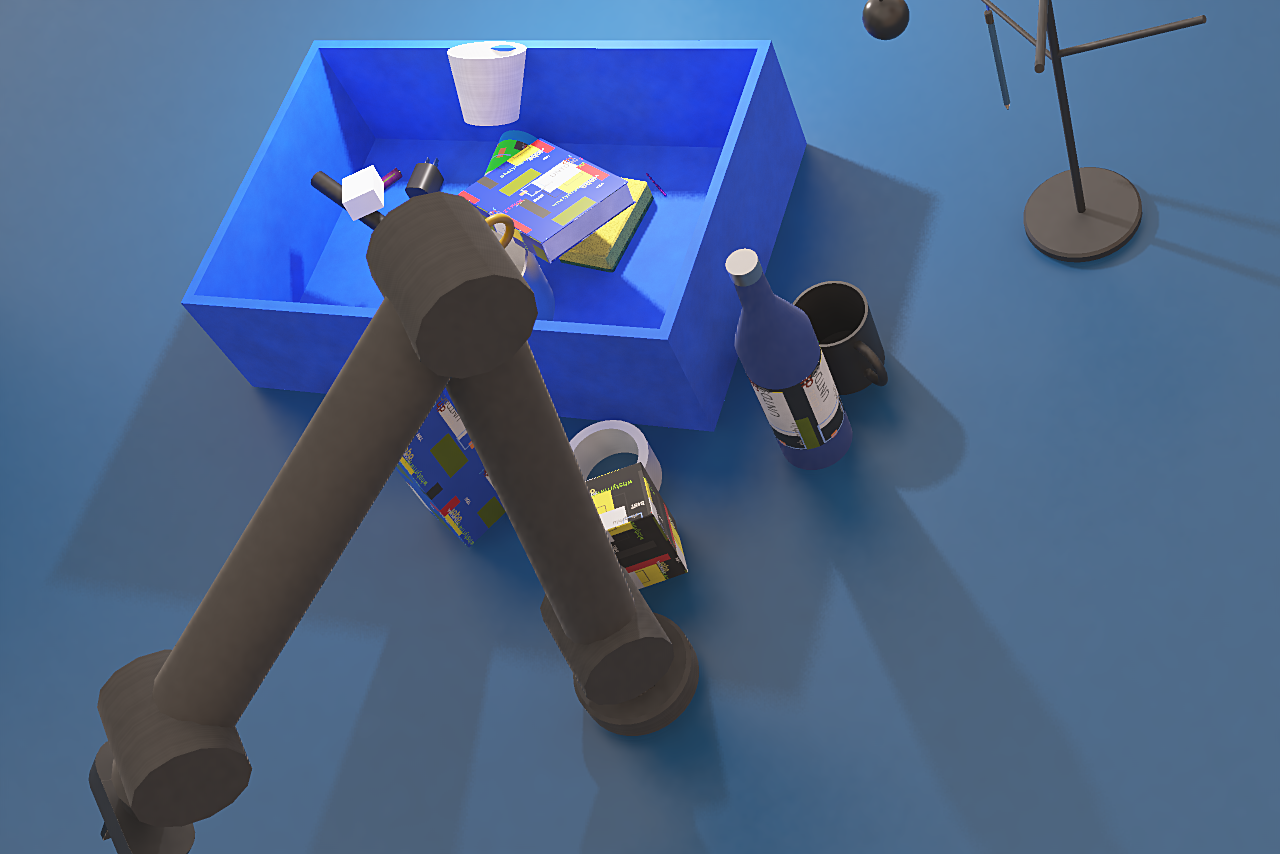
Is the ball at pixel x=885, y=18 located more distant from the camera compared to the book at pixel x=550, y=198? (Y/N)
N.
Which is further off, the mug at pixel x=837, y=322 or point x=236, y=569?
The mug at pixel x=837, y=322.
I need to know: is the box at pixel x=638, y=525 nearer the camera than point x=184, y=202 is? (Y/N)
Y.
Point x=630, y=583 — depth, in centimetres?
Approx. 165 cm.
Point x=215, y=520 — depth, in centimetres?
Approx. 202 cm.
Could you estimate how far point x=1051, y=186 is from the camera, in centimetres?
Approx. 189 cm.
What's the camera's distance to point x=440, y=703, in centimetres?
Approx. 179 cm.
